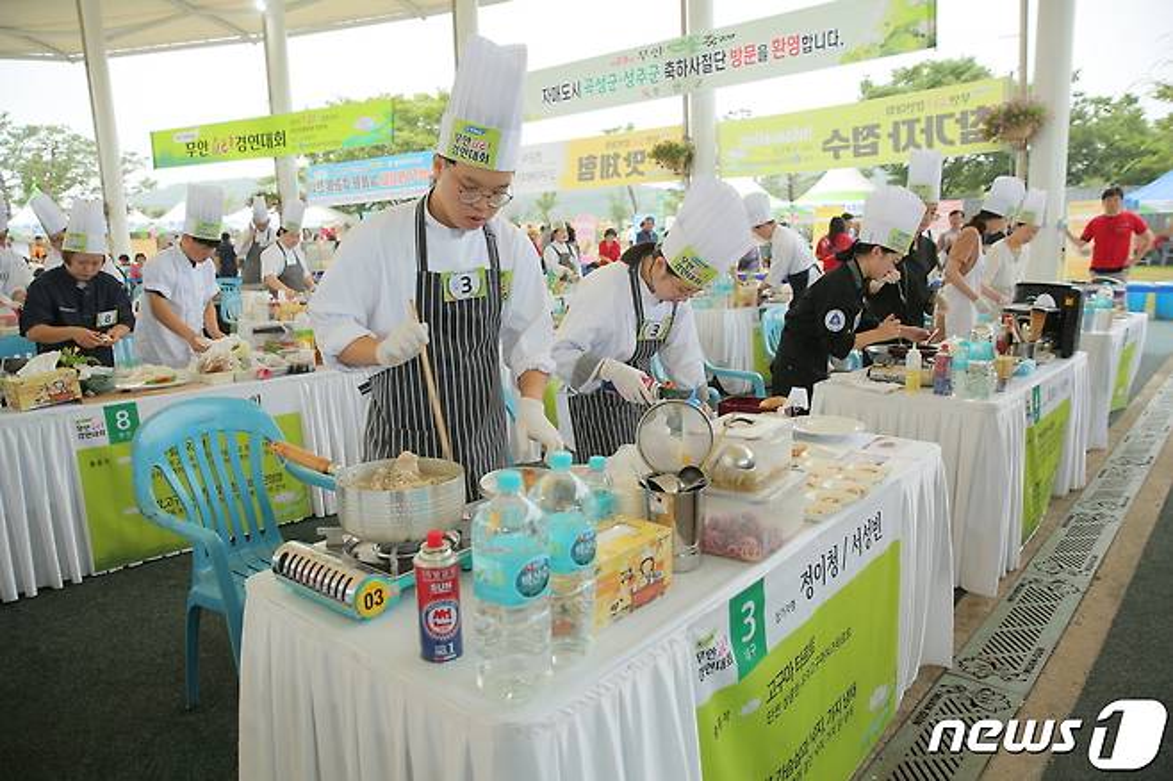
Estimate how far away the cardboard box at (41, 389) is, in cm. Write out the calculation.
Edge pixels: (3, 396), (79, 383)
Real size: about 31.8 cm
Size in the image = sqrt((79 - 3)^2 + (396 - 383)^2) = 77 px
Focal length: about 750 px
Distance from the camera = focal length * real size / size in the image = 750 * 31.8 / 77 = 309.7 cm
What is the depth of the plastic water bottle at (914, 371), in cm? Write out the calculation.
Edge pixels: (914, 344), (914, 391)
Real size: about 18.9 cm
Size in the image = 391 - 344 = 47 px
Distance from the camera = focal length * real size / size in the image = 750 * 18.9 / 47 = 301.6 cm
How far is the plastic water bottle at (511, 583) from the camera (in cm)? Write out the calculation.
Edge pixels: (507, 468), (514, 698)
Real size: about 31.0 cm
Size in the image = sqrt((514 - 507)^2 + (698 - 468)^2) = 230 px
Distance from the camera = focal length * real size / size in the image = 750 * 31.0 / 230 = 101.1 cm
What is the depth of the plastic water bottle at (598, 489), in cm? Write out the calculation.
Edge pixels: (593, 456), (608, 520)
Real size: about 12.1 cm
Size in the image = sqrt((608 - 593)^2 + (520 - 456)^2) = 66 px
Distance from the camera = focal length * real size / size in the image = 750 * 12.1 / 66 = 137.5 cm
